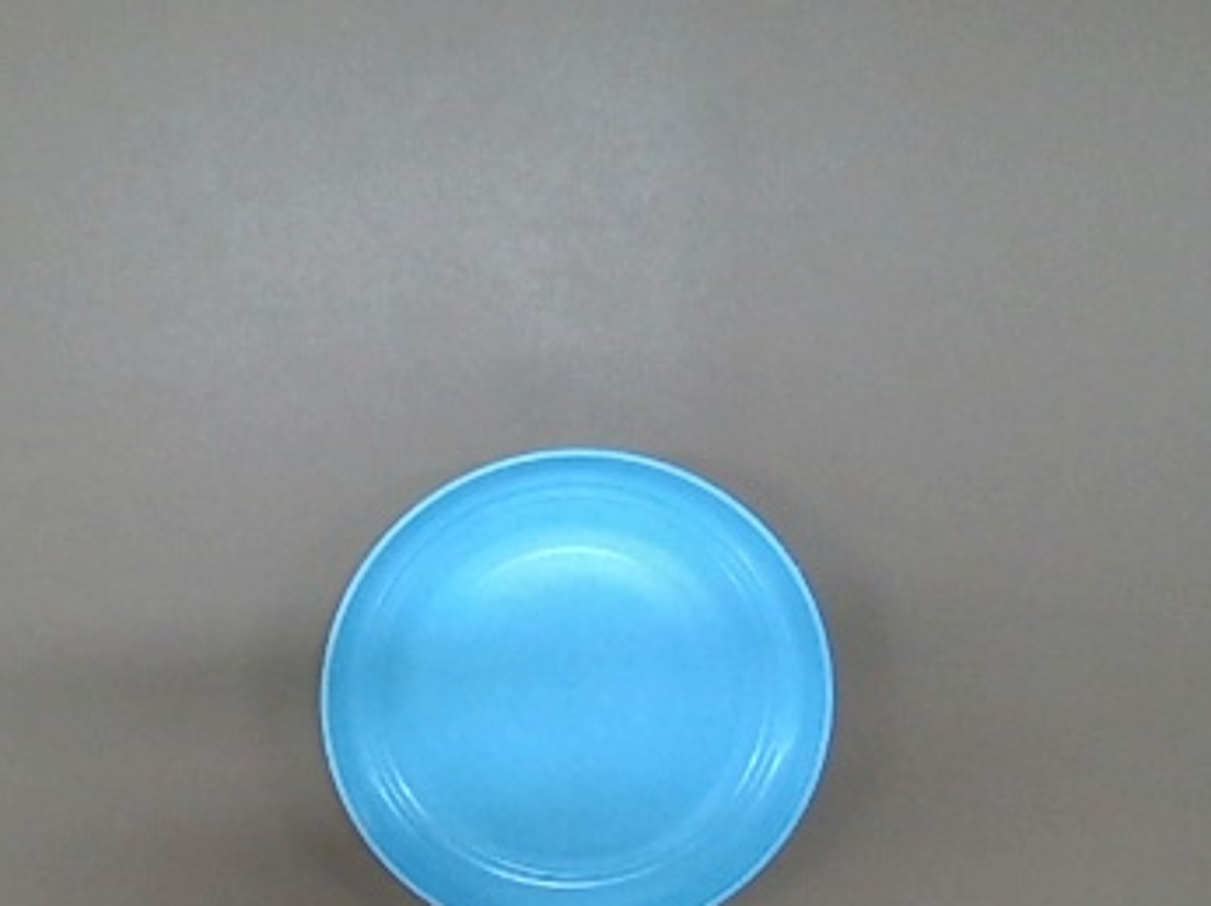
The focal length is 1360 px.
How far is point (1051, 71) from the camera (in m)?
0.508
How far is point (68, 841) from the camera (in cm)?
56.2
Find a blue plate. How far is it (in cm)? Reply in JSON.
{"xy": [579, 659], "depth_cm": 54.3}
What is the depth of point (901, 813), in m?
0.554
